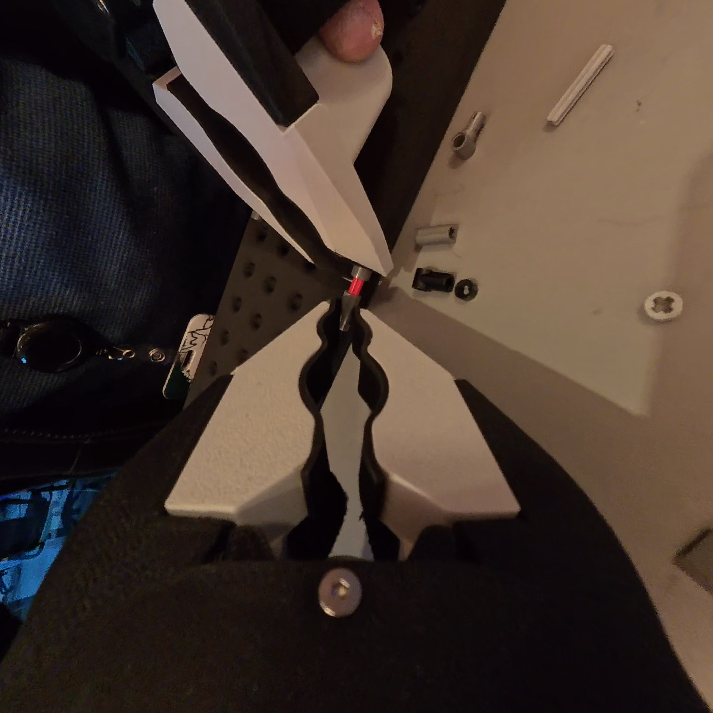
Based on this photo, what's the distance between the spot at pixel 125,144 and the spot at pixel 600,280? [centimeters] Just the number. 23.6
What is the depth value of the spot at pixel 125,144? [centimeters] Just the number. 19.3
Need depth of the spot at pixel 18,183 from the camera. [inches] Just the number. 6.3
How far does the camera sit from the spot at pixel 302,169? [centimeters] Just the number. 10.3
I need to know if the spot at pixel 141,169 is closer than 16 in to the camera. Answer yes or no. yes
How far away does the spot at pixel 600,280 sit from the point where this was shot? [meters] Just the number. 0.109
